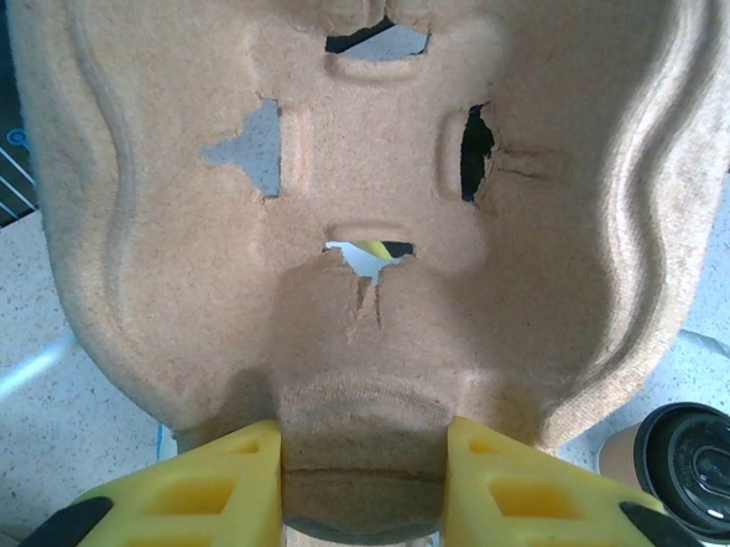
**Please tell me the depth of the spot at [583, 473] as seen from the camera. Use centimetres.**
7.1

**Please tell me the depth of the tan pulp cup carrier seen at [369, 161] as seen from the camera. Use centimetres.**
11.6

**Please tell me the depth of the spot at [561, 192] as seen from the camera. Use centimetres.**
8.4

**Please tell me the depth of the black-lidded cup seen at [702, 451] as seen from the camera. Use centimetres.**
32.3

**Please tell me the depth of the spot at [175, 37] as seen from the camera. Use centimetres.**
8.2

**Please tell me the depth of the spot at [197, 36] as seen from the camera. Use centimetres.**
8.6

